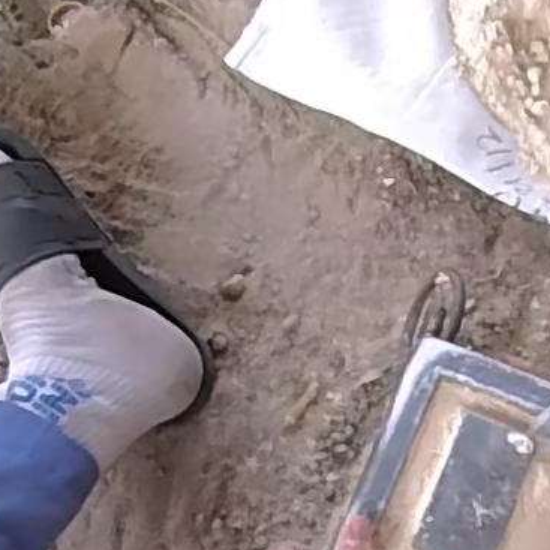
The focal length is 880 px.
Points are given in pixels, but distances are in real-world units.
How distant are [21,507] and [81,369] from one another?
10.5 cm

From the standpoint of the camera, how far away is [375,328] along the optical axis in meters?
0.715

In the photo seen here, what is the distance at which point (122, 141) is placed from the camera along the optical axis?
2.613 ft

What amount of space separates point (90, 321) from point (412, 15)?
15.24 inches

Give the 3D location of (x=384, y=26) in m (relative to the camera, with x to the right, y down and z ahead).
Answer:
(0.096, -0.217, 0.764)

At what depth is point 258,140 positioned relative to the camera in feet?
2.585

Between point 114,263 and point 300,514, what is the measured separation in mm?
242

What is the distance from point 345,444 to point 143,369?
0.172 metres

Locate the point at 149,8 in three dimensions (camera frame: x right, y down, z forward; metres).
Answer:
(-0.117, -0.249, 0.826)

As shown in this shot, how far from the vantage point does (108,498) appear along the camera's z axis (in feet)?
2.252

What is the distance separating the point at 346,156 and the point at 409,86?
0.268ft

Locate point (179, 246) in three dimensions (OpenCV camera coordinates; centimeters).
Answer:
(-8.0, -2.4, 74.9)

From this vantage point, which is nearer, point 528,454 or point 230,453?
point 528,454

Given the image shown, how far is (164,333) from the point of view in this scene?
0.642 metres

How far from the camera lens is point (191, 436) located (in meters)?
0.695

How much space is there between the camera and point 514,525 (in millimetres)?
534

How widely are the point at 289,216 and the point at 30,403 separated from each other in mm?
282

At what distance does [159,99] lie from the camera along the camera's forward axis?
0.808 m

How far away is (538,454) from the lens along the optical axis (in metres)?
0.548
